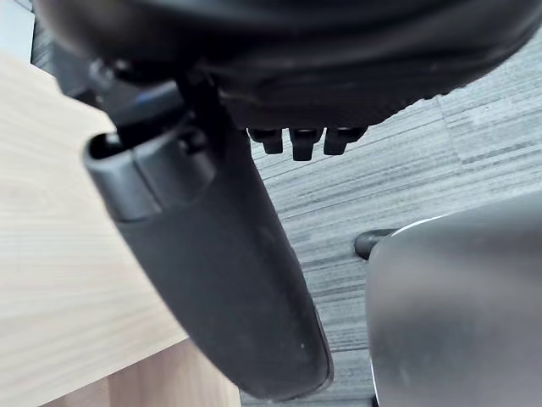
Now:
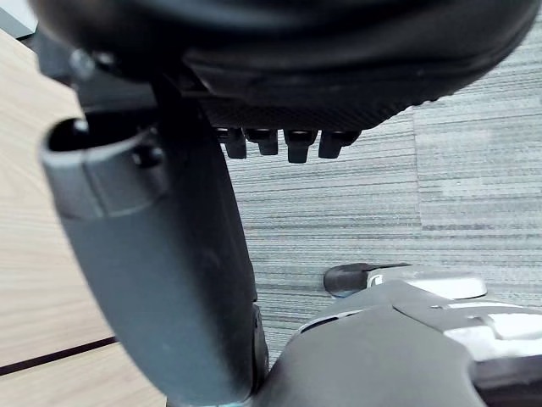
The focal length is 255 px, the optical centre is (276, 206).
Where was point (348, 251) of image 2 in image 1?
[390, 206]
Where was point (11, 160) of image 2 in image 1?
[56, 179]
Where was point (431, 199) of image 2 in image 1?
[463, 132]
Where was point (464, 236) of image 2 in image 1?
[507, 159]
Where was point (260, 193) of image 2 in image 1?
[285, 174]
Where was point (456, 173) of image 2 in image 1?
[481, 99]
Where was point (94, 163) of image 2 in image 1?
moved
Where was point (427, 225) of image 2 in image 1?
[466, 159]
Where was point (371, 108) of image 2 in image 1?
on the gripper
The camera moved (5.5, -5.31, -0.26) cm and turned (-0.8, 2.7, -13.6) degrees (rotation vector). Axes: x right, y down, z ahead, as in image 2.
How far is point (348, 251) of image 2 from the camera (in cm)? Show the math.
In image 1: (390, 206)
Lens distortion: small
With the camera's turn undone = (390, 206) rotated by (0.8, -2.7, 13.6) degrees = (373, 227)
Parallax in x = 373 - 348 = 25 px
Pixels from centre = 373 - 276 = 97 px
Depth = (focal length × move right - pixels from centre × move ahead) / parallax = (255 × 5.5 - 97 × (-0.26)) / 25 = (1402.5 - (-25.22)) / 25 = 1427.72 / 25 = 57.1 cm
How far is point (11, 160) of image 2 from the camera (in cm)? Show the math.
In image 1: (56, 179)
Lens distortion: small
With the camera's turn undone = (56, 179) rotated by (0.8, -2.7, 13.6) degrees = (47, 119)
Parallax in y = 119 - 160 = -41 px
Pixels from centre = 119 - 206 = -87 px
Depth = (focal length × move down - pixels from centre × move ahead) / parallax = (255 × (-5.31) - (-87) × (-0.26)) / (-41) = (-1354.05 - 22.62) / (-41) = -1376.67 / (-41) = 33.6 cm
